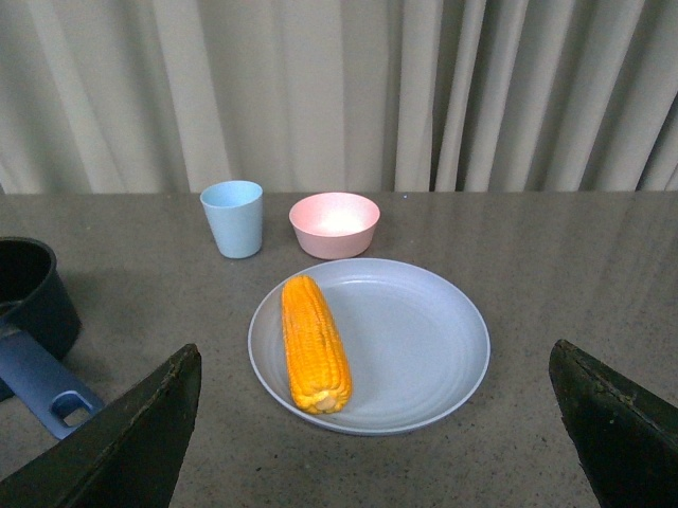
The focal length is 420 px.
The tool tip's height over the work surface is 23.0 cm.
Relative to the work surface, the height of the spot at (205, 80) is 18.6 cm.
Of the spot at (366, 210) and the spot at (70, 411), the spot at (70, 411) is higher.
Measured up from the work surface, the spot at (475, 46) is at 22.8 cm.
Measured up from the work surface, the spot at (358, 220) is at 2.1 cm.
